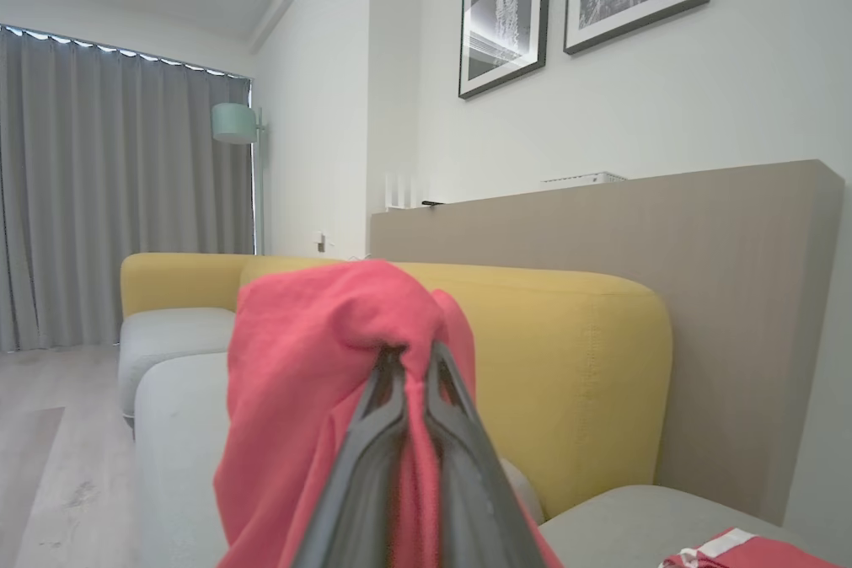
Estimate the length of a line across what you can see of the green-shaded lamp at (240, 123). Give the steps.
Real size ~ 28.9 cm
Endpoints: (211, 123), (257, 123)
Size in pixels = 257 - 211 = 46 px
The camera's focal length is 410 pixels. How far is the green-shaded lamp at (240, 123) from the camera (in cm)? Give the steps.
Depth = focal length * real size / size in pixels = 410 * 28.9 / 46 = 257.6 cm
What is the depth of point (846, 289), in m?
0.803
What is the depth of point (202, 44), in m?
2.936
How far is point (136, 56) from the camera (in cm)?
275.0
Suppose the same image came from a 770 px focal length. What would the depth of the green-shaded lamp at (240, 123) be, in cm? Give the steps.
Depth = focal length * real size / size in pixels = 770 * 28.9 / 46 = 483.8 cm
